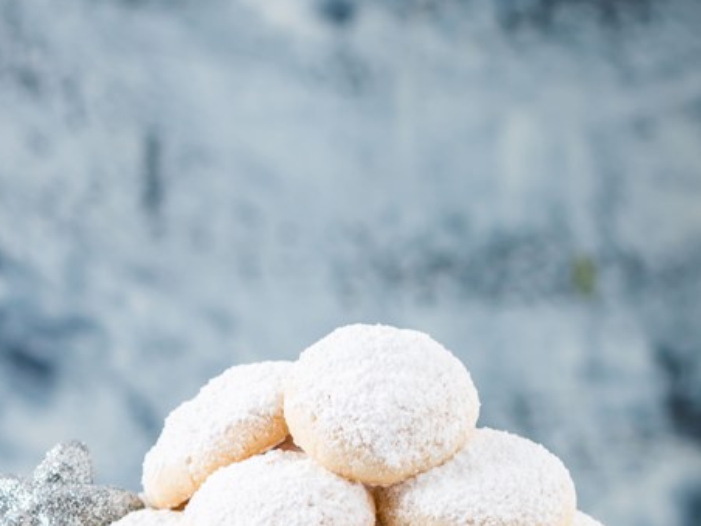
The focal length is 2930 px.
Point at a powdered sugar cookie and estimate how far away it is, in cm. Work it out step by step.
Pixel: (484, 503)
Opposite edges: (380, 520), (573, 486)
Apparent size = √((573 − 380)² + (520 − 486)²) = 196 px
Actual size ≈ 5.1 cm
Distance from the camera = focal length × actual size / apparent size = 2930 × 5.1 / 196 = 76.2 cm
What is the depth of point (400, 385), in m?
0.765
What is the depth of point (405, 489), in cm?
77.1
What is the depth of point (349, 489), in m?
0.767
